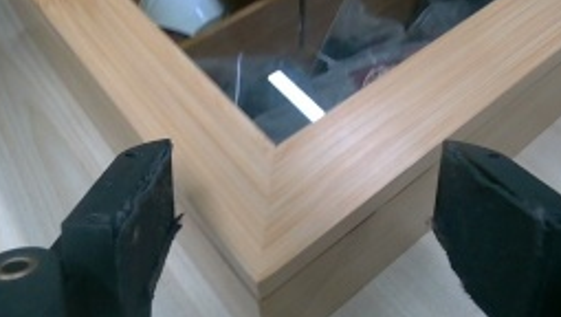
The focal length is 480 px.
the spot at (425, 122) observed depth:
117 mm
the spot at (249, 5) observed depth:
172 mm
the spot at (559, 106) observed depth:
204 mm
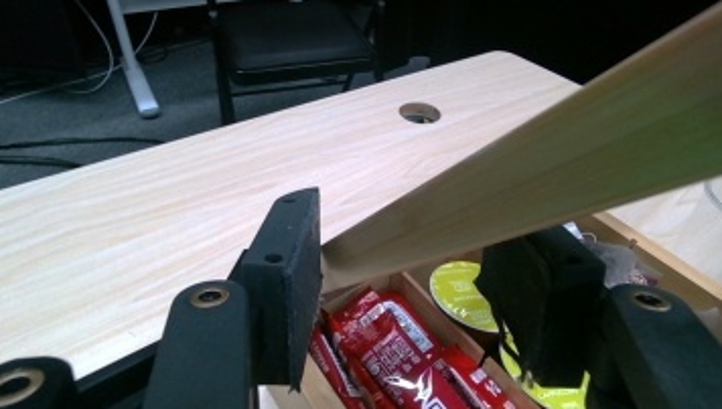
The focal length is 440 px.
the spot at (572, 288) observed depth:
74 mm
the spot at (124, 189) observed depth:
392 mm
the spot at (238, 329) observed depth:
63 mm
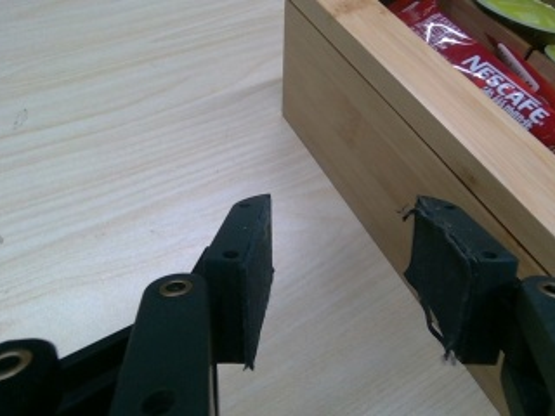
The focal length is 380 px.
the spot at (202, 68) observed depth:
259 mm
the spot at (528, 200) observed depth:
98 mm
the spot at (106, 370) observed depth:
70 mm
